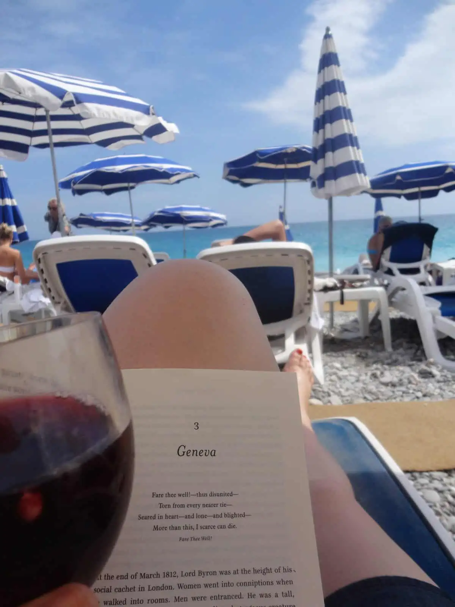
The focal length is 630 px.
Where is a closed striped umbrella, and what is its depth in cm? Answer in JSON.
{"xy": [334, 141], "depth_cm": 466.0}
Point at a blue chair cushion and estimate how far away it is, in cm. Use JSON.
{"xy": [94, 282], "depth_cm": 348.3}
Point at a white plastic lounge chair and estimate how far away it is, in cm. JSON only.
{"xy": [278, 293], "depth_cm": 329.3}
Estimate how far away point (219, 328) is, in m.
1.667
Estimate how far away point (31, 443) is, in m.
1.166
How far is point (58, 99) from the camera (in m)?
4.103
